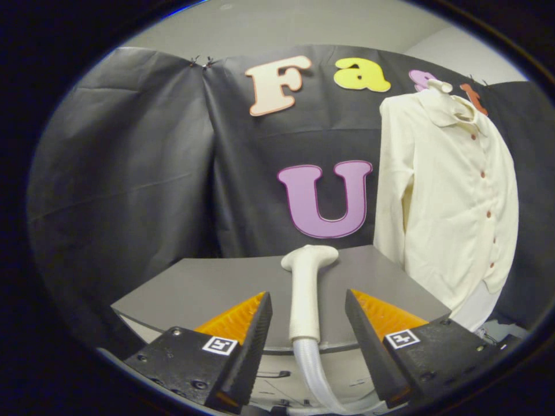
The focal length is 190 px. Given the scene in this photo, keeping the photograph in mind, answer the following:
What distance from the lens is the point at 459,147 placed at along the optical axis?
0.744 ft

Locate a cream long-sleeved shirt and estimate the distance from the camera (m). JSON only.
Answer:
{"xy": [448, 196], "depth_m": 0.235}

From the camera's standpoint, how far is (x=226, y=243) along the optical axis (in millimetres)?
627

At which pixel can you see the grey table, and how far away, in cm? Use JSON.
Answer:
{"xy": [194, 289], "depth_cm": 29.2}

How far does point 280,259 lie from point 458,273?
395mm

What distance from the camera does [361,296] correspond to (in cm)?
11.8

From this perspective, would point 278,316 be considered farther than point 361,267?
No

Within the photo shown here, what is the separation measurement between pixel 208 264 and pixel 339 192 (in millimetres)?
461

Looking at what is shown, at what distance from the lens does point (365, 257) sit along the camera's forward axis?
33.6cm

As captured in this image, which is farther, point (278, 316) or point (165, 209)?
point (165, 209)

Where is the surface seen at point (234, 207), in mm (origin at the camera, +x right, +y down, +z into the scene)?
(-149, -2, 640)

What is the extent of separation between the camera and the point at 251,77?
0.590 meters

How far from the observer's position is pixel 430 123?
24.0cm

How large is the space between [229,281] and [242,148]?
0.509 metres

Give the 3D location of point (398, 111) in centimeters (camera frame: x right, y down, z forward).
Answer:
(22.2, -22.2, 26.4)

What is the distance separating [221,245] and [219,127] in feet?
1.588

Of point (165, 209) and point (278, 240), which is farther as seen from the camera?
point (278, 240)

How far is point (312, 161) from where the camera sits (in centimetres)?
59.5

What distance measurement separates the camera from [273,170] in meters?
0.641
